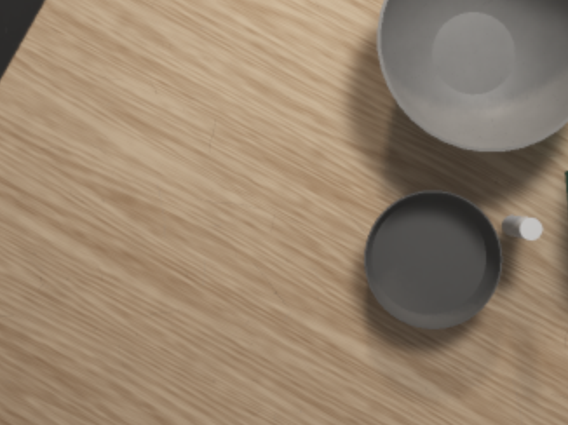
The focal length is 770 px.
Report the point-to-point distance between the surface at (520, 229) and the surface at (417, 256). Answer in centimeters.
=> 10.2
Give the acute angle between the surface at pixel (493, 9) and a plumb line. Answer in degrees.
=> 76
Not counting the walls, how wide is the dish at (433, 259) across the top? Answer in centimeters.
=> 11.8
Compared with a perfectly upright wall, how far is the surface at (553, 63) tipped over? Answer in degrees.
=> 43
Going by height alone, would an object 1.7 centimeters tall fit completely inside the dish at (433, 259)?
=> yes
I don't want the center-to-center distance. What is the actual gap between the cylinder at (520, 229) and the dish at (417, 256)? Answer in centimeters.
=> 1.2
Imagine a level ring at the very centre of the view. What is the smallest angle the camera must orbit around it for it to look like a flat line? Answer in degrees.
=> 87
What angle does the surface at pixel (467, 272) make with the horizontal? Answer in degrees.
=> 0
